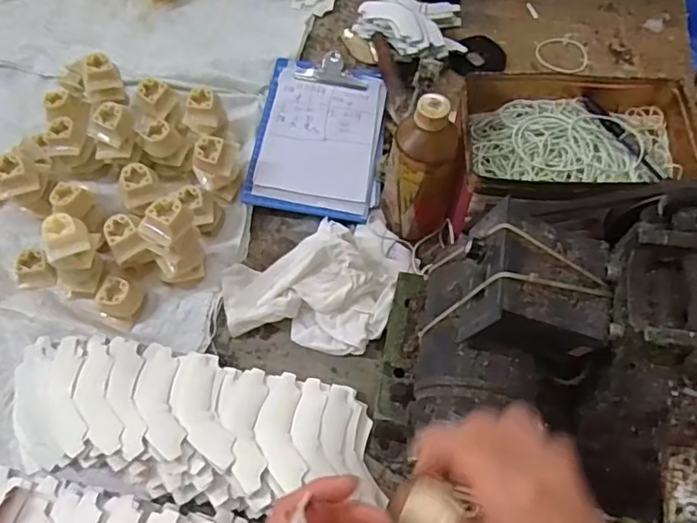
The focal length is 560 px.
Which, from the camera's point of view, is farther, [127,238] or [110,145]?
[110,145]

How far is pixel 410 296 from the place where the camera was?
53.8cm

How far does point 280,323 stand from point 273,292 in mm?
34

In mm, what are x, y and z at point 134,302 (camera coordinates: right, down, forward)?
(-227, 44, 596)

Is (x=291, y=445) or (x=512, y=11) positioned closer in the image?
(x=291, y=445)

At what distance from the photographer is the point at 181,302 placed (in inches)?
23.91

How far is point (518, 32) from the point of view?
82.6cm

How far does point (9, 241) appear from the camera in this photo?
65.8cm

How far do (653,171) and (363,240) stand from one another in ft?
1.008

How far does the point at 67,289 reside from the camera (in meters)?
0.613

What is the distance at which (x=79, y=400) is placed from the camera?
540mm

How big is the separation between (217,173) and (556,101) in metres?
0.378

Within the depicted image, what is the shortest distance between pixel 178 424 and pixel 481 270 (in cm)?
31.7

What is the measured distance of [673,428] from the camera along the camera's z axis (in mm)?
339

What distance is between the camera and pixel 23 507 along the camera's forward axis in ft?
1.635

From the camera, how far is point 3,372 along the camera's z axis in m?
0.575

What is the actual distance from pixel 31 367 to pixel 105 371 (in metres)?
0.083

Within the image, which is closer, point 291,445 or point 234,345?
point 291,445

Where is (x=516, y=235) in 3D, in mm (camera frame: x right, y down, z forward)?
(118, -18, 395)

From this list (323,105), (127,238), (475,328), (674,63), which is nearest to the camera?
(475,328)

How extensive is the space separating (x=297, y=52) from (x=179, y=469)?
1.889 ft

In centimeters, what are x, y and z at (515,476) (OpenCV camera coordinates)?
(6.9, 8.9, 23.3)

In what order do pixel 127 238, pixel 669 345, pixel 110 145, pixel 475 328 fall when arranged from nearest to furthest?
pixel 669 345, pixel 475 328, pixel 127 238, pixel 110 145
